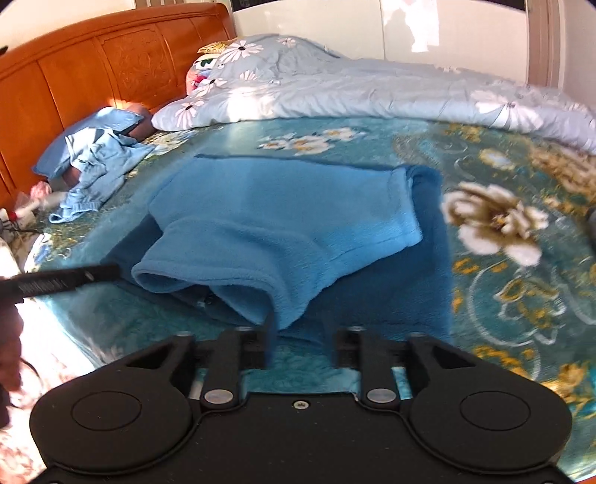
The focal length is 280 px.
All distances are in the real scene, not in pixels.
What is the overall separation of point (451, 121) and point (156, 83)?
1.20 meters

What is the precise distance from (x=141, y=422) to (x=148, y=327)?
0.24m

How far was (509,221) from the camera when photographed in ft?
0.90

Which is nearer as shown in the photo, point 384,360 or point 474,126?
point 384,360

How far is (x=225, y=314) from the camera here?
0.22 m

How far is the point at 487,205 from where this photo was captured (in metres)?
0.30

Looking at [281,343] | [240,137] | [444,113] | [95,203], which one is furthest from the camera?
[240,137]

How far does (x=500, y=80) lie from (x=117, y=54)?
69.44 inches

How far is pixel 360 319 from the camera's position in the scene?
0.19 m

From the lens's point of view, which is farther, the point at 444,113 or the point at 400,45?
the point at 400,45

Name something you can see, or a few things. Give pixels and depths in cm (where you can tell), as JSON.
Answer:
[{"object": "wooden headboard", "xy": [75, 75]}, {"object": "pale floral quilt", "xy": [372, 89], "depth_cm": 64.4}, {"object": "crumpled light-blue garment", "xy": [93, 167], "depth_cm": 57.5}]

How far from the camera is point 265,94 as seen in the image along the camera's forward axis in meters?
0.71

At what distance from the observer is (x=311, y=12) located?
138.5cm

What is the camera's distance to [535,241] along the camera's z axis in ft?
0.79

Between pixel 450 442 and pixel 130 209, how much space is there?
54.8 centimetres

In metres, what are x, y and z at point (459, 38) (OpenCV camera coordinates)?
(1.006, -1.356, 1.187)

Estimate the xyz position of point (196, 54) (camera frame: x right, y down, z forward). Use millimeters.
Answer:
(-570, -1038, 1140)

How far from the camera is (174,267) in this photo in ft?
0.63
